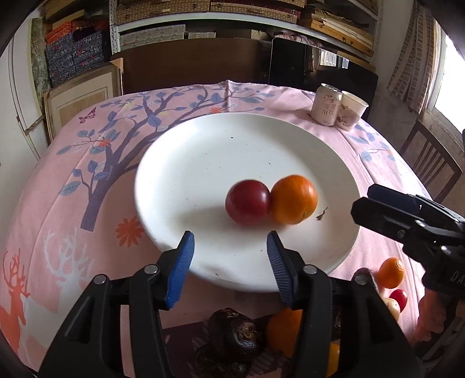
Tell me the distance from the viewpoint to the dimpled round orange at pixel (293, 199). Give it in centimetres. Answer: 14.2 centimetres
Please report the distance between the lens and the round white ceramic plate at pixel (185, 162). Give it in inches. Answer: 8.6 inches
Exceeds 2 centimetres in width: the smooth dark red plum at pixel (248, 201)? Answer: Yes
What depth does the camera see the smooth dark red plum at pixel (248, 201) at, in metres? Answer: 0.142 metres
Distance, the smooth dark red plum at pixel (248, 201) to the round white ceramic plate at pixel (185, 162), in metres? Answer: 0.112 metres
